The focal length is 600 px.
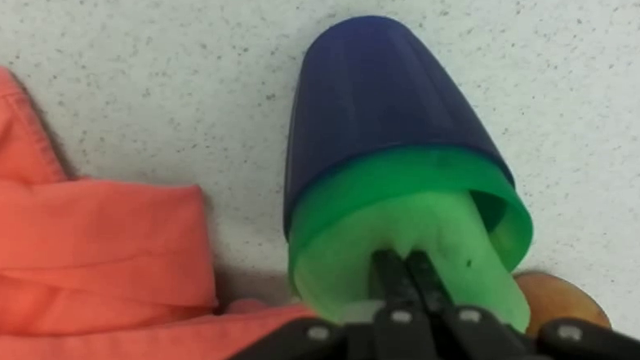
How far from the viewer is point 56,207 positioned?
21.8 centimetres

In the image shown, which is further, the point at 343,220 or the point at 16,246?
the point at 16,246

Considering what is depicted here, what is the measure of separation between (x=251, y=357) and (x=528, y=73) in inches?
8.64

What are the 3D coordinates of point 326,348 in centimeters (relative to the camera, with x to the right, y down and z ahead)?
(0.1, 3.3, 11.4)

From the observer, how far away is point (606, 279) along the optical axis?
383 millimetres

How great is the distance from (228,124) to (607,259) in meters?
0.25

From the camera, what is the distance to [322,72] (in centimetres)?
21.4

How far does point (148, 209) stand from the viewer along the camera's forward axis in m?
0.24

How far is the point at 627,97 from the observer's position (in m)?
0.30

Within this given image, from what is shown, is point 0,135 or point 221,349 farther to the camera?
point 221,349

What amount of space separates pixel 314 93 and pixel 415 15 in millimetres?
75

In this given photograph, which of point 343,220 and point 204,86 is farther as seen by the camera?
point 204,86

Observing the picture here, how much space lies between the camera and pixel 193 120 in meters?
0.26

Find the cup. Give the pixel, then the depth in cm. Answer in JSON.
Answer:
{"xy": [377, 93], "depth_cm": 18.6}

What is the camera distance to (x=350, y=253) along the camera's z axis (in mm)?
163

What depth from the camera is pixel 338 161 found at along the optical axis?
0.546 ft

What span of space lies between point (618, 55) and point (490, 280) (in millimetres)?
181

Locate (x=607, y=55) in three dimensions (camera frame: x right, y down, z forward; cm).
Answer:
(13.2, -5.7, 28.8)
